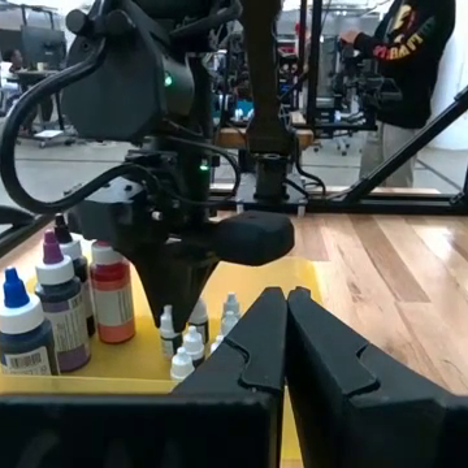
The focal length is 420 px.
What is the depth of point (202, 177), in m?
0.314
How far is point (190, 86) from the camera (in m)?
0.269
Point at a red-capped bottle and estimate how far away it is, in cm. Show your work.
Pixel: (111, 267)
Edge pixels: (93, 293), (130, 290)
Span in the image = sqrt((130 - 93)^2 + (293 - 290)^2) = 37 px
True span: about 3.2 cm
Distance from the camera = focal length * true span / span in the image = 420 * 3.2 / 37 = 36.3 cm
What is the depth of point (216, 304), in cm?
43.0
